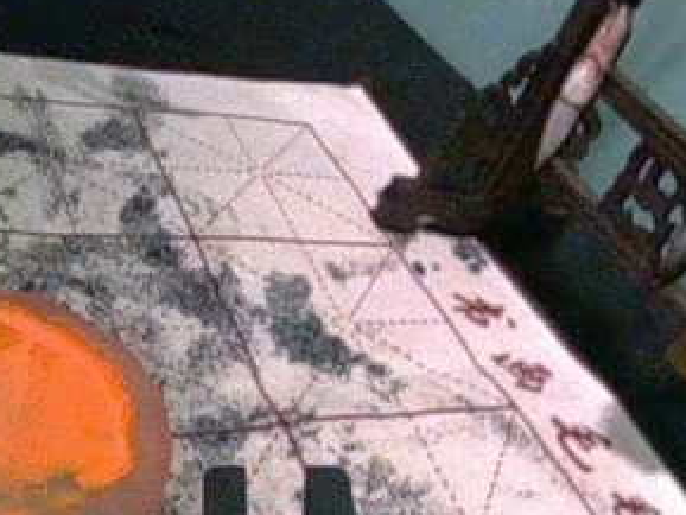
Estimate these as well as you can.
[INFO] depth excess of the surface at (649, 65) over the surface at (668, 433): 0.130 m.
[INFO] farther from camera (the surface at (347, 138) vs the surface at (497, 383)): The surface at (347, 138).
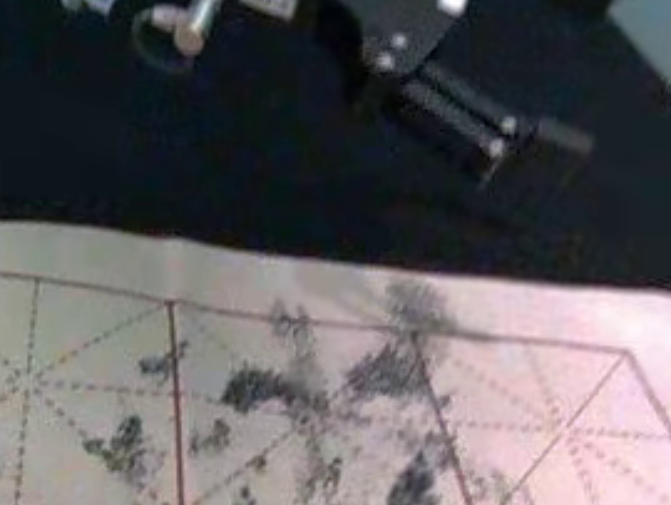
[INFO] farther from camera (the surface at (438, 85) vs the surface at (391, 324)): The surface at (391, 324).
